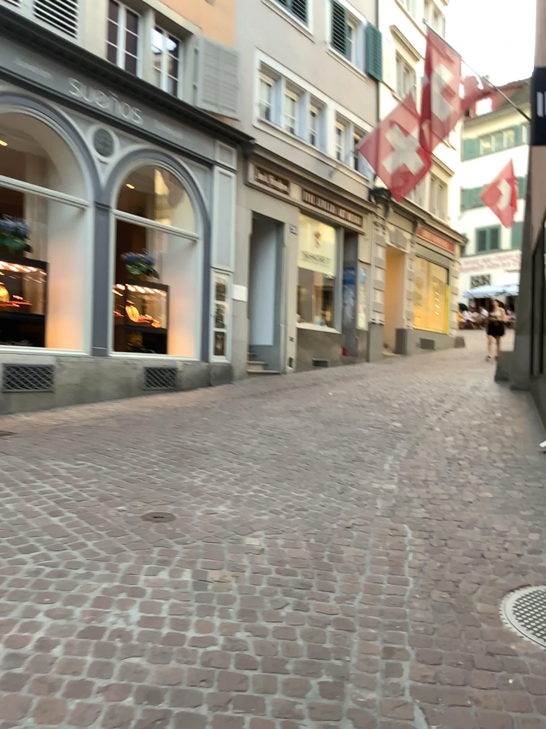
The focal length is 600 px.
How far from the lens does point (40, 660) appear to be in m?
2.02

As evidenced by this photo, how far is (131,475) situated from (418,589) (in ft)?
7.15

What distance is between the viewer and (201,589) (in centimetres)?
259

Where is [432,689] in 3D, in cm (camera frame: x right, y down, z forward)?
(54, 111, 203)

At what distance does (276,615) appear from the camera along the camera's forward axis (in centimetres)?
244

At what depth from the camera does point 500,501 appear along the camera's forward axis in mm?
3943

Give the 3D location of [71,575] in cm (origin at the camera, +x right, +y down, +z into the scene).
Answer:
(-87, 95, 262)

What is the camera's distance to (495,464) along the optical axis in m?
4.83

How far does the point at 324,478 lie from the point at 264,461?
589 mm

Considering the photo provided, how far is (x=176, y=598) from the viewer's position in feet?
8.20

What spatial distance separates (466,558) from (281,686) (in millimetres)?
1440

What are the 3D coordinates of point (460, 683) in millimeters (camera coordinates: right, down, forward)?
(642, 1110, 2057)

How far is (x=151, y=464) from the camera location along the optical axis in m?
4.48

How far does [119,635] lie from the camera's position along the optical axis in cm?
220

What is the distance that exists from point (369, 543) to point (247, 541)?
0.66 metres

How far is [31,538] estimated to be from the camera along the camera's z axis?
9.73 ft
